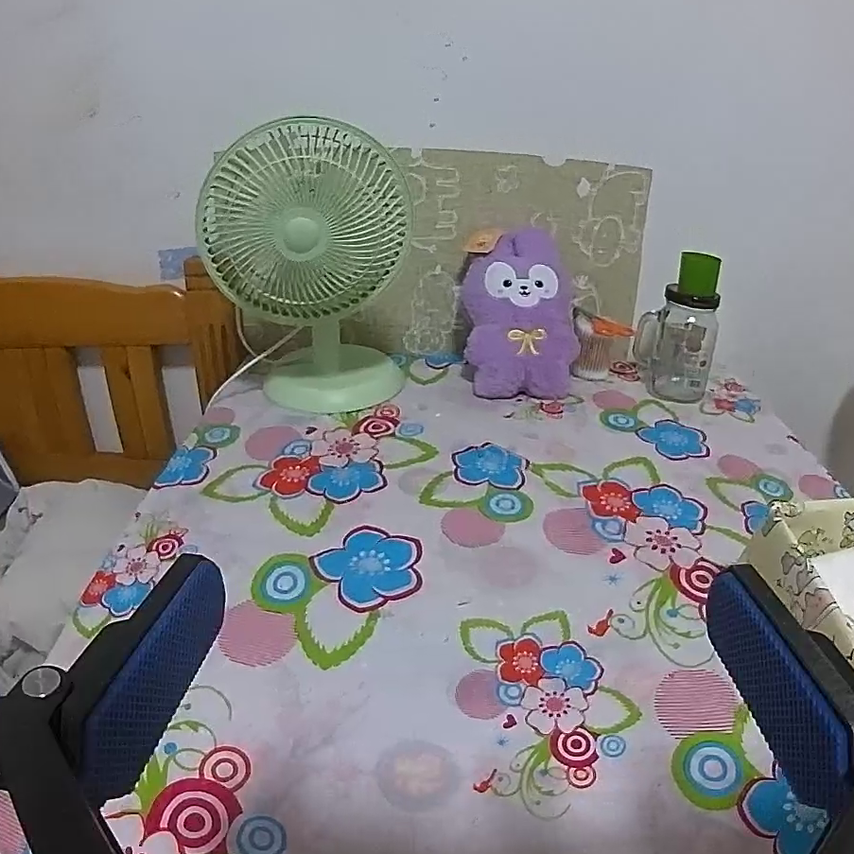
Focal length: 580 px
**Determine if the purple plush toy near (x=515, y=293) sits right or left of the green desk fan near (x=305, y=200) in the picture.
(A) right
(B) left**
A

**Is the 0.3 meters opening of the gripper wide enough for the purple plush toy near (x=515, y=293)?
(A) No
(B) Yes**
B

